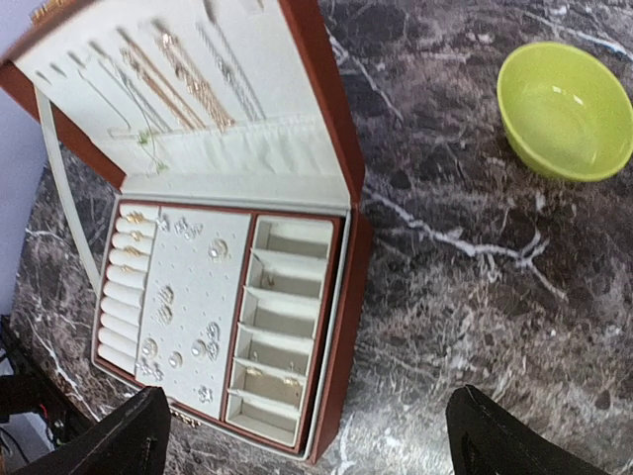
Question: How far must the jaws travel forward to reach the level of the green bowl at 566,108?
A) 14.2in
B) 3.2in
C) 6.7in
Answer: C

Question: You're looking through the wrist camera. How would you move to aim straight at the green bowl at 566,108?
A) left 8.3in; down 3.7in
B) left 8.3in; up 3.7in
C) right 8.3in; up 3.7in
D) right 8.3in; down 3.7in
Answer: C

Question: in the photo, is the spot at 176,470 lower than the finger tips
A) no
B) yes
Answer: B

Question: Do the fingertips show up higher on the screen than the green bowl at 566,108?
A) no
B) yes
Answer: A

